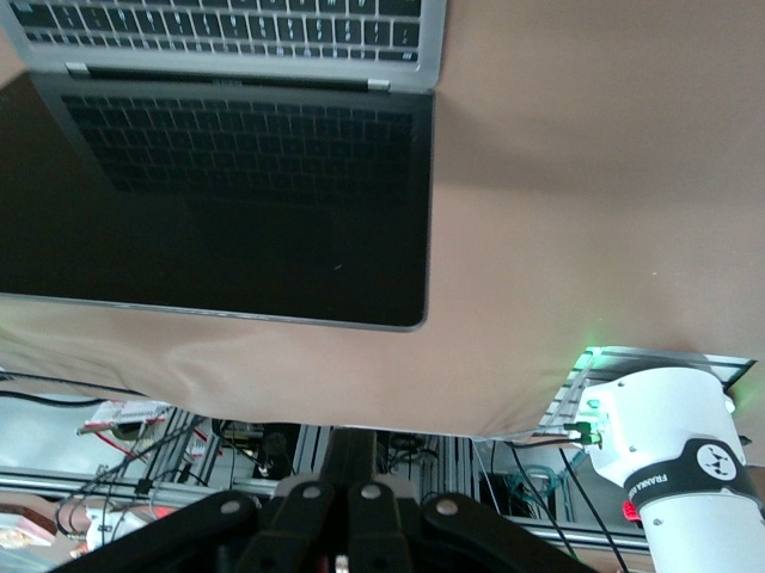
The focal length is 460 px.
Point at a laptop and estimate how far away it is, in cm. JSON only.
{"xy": [234, 170], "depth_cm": 26.5}
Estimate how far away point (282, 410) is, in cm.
70.7
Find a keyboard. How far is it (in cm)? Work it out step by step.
Location: (378, 30)
Edges: (25, 32), (418, 32)
Size in pixels = 418 - 25 = 393 px
Actual size ≈ 26.8 cm
Distance = focal length × actual size / size in pixels = 460 × 26.8 / 393 = 31.4 cm
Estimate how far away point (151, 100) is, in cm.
31.2
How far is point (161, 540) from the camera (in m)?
0.10
